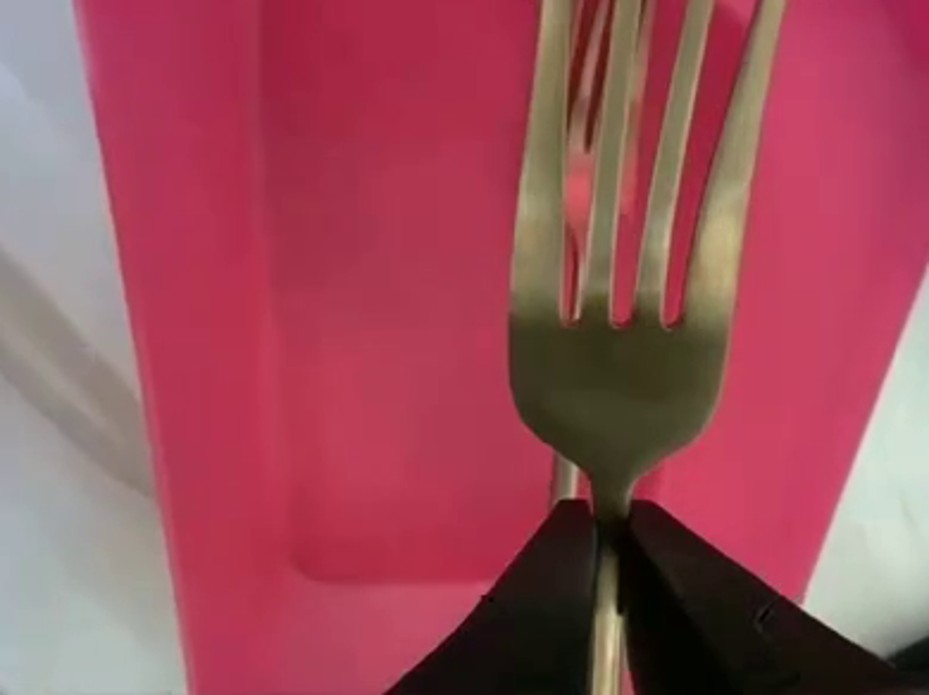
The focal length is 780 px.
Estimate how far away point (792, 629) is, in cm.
7.0
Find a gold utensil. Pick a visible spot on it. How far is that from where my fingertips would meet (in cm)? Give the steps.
Where the fingertips would meet: pixel (622, 539), depth: about 10.9 cm
Gold utensil: pixel (613, 386), depth: about 9.5 cm
Ahead = object depth - fingertip depth = 9.5 - 10.9 = -1.4 cm
Right of the fingertips: about -0.2 cm
Down from the fingertips: about -2.1 cm
Distance = sqrt(ahead^2 + right^2 + down^2) = sqrt((-1.4)^2 + (-0.2)^2 + (-2.1)^2) = 2.5 cm
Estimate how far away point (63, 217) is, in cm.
16.6
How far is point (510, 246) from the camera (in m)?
0.185
